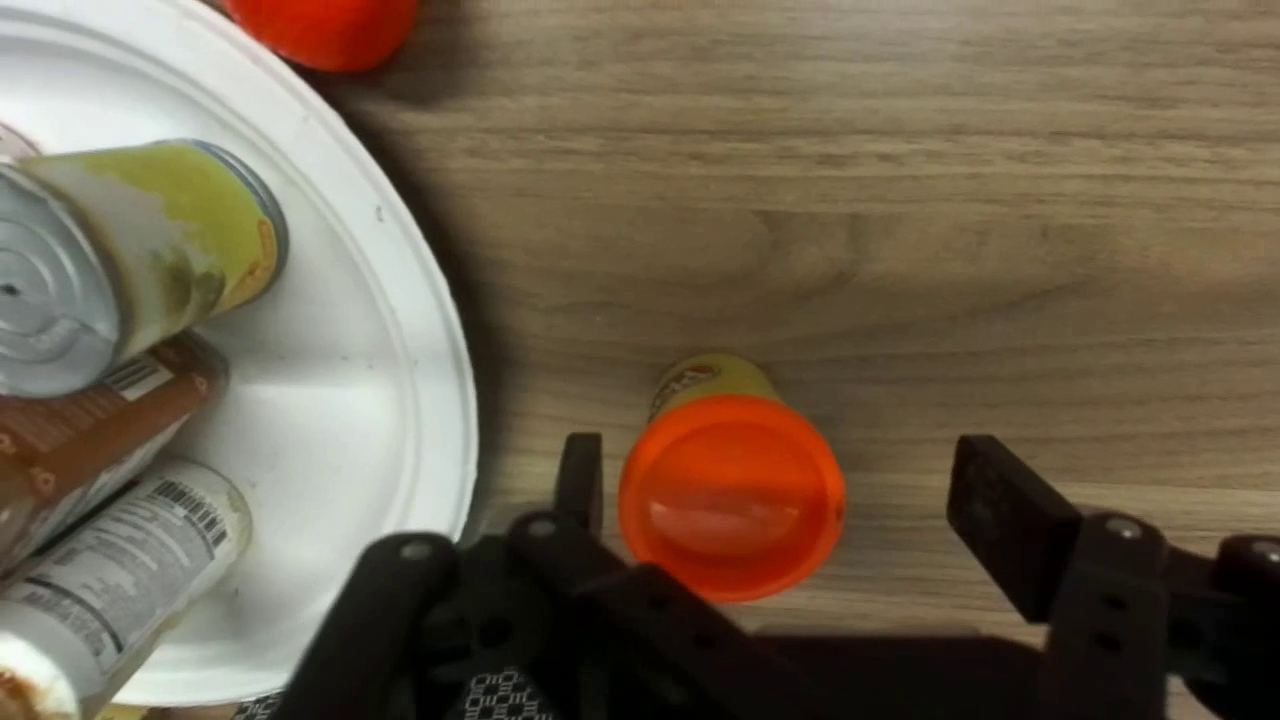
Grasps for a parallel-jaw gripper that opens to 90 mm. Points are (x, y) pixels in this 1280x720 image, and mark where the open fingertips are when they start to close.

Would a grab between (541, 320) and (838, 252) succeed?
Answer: No

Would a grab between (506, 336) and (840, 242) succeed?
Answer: No

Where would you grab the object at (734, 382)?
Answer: [[578, 475], [866, 421]]

